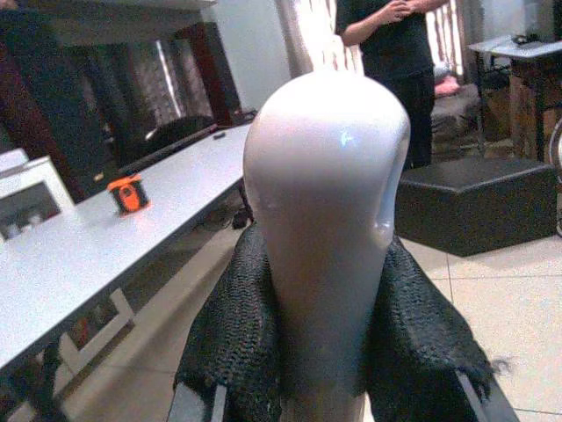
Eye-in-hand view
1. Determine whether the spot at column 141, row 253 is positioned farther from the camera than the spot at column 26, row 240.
no
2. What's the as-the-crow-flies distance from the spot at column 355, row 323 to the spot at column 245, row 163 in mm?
approx 34 mm
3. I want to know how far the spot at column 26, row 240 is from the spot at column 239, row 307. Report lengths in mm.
The distance is about 1078 mm.
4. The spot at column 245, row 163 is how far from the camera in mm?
It's about 64 mm away.
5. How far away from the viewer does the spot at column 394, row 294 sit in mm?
It's roughly 66 mm from the lens.
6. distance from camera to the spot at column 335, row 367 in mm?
Somewhere near 67 mm.
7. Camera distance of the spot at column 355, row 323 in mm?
62 mm or so.
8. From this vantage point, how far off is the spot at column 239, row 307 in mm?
The camera is 62 mm from the spot at column 239, row 307.
